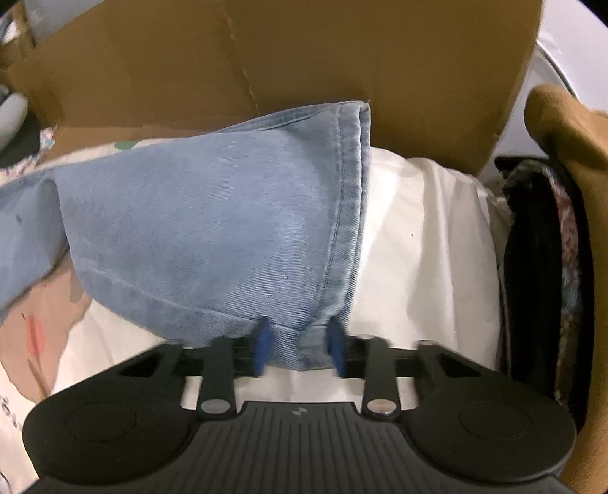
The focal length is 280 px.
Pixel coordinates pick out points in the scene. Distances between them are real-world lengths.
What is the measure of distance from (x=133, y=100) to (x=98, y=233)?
24.7 centimetres

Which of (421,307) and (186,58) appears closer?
(421,307)

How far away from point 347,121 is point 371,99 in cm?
4.7

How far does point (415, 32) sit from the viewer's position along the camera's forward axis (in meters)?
0.14

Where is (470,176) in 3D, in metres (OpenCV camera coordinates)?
(0.145, -0.068, 0.206)

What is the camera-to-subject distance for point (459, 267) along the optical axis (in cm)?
15.2

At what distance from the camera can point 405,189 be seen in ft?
0.60

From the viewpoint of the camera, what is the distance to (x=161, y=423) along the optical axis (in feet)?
0.15

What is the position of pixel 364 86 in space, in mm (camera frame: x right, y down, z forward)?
(50, -133, 192)

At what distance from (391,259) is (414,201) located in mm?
47

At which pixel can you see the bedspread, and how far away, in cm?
(418, 247), 16.4 cm

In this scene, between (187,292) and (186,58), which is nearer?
(187,292)

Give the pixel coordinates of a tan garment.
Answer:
(562, 129)

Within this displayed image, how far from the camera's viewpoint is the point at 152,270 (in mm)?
158

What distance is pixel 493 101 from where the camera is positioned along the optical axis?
15.4 centimetres

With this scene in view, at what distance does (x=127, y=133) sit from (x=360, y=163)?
0.35 m

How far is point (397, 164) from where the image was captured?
0.19 meters

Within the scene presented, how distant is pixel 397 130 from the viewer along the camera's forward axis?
216mm
